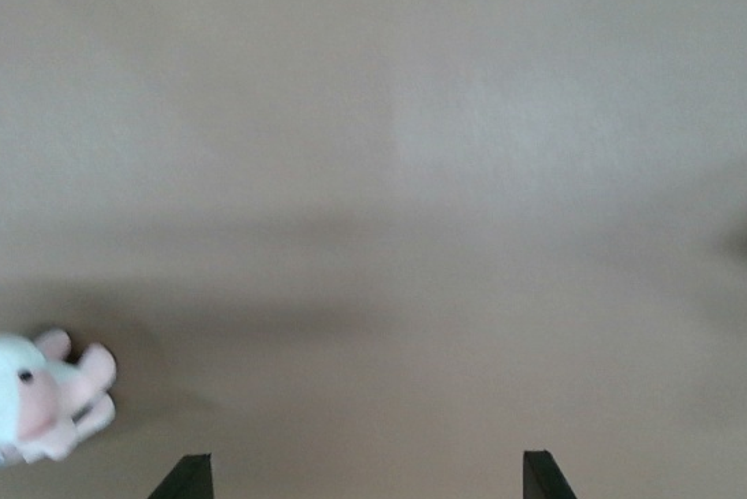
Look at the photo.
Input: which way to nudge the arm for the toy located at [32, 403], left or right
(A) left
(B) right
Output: A
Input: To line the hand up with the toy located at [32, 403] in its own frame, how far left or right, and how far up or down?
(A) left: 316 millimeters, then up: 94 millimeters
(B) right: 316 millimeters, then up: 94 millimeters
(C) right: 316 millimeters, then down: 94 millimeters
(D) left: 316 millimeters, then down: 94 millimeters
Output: D
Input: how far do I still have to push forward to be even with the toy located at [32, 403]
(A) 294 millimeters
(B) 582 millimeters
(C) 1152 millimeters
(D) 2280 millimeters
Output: A
